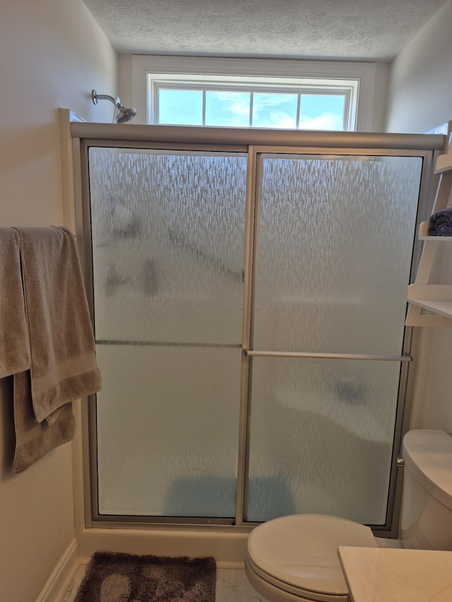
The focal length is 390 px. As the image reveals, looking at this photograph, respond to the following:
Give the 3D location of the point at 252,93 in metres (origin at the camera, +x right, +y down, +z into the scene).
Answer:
(0.15, -1.15, 2.15)

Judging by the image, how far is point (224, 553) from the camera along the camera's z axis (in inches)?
69.2

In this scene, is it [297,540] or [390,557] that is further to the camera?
[297,540]

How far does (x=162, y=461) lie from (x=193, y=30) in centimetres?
194

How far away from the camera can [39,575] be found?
141 cm

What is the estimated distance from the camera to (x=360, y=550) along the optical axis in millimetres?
901

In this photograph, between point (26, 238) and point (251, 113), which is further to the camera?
point (251, 113)

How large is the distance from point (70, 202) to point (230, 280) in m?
0.69

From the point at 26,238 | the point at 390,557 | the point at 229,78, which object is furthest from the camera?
the point at 229,78

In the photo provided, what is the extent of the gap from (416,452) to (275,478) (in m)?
0.70

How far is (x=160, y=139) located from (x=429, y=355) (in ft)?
4.53

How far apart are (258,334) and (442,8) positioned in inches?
57.8

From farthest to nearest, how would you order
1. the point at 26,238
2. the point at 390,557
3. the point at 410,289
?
the point at 410,289
the point at 26,238
the point at 390,557

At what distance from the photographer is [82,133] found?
1458 mm

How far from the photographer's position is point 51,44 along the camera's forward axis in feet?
4.31

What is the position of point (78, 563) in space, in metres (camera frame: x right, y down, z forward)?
(-0.66, 1.16, 1.72)

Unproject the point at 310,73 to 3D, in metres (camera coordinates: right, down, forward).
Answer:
(0.45, -1.20, 2.05)

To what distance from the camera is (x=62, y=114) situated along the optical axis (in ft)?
4.66

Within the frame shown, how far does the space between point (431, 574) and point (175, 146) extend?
1.51 m

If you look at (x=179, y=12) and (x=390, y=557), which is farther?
(x=179, y=12)

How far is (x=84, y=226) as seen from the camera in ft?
5.09

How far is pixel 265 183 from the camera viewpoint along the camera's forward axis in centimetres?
153

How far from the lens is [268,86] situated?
84.0 inches
